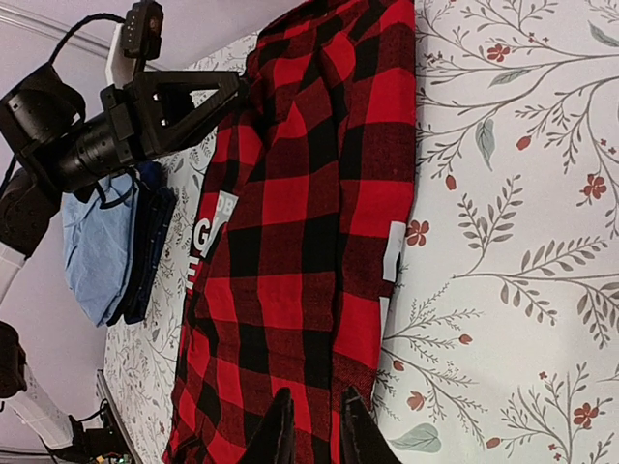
Measured in 3D, the distance from the surface at (43,130) to the surface at (454,397) is fourteen inches.
As for the surface at (250,403) and the surface at (190,195), the farther away is the surface at (190,195).
The camera is separated from the surface at (119,51) by nine inches.
Of the surface at (529,214) and the surface at (43,130), the lower depth value goes to the surface at (529,214).
